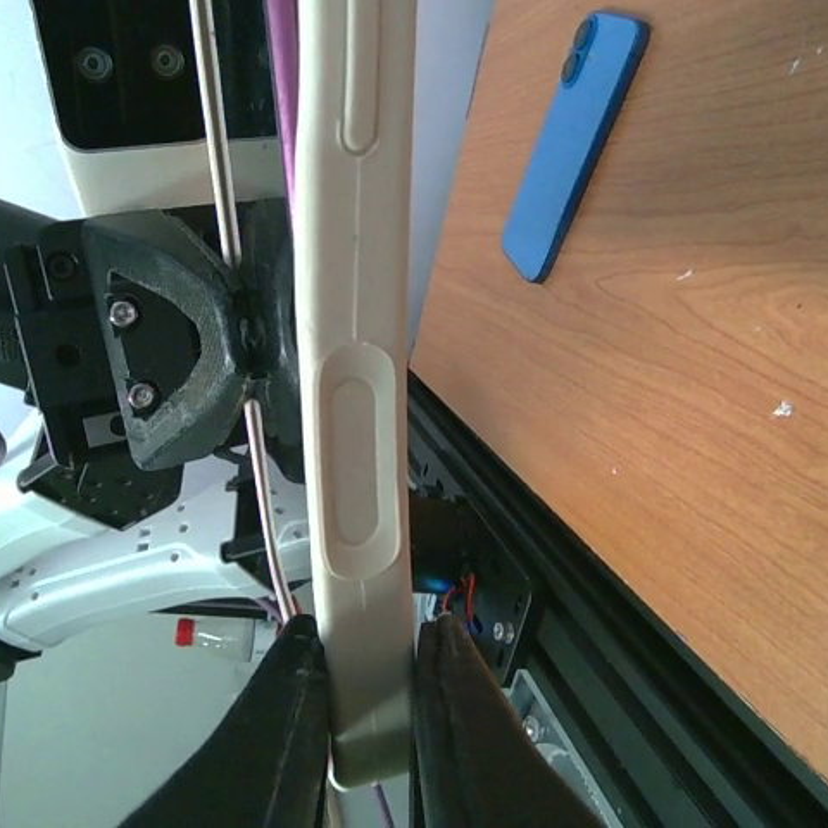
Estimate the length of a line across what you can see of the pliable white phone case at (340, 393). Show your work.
Physical span ≈ 1.1 cm
Edges: (302, 393), (405, 394)
Span in the image = √((405 - 302)² + (394 - 393)²) = 103 px
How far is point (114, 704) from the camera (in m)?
0.875
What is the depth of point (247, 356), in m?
0.120
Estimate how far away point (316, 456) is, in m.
0.074
